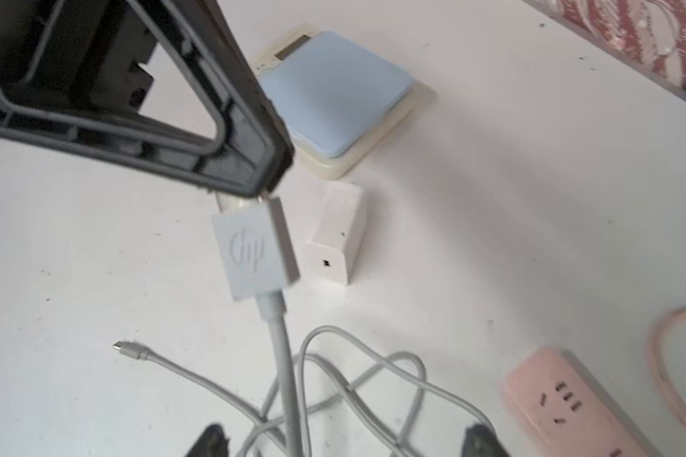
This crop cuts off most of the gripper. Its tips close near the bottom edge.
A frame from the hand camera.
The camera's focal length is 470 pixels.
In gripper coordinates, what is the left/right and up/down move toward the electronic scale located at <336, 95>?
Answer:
It's 9 mm to the left and 44 mm down.
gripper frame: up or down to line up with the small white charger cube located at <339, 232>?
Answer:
The gripper should go down.
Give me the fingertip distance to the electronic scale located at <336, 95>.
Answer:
Distance is 383 mm.
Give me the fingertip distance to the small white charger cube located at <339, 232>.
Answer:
Distance is 248 mm.
